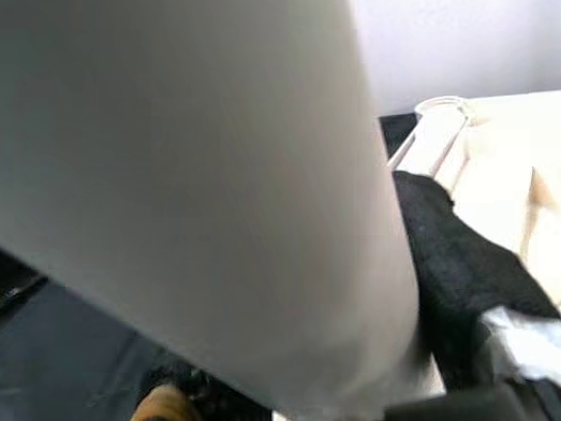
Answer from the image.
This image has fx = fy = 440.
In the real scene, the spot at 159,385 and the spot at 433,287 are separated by 4.6 centimetres, point to point.
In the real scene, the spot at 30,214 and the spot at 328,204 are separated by 3.8 centimetres, point to point.
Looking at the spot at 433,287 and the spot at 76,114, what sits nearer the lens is the spot at 76,114.
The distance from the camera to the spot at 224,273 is 6.1 centimetres.
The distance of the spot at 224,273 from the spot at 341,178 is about 2.1 centimetres.
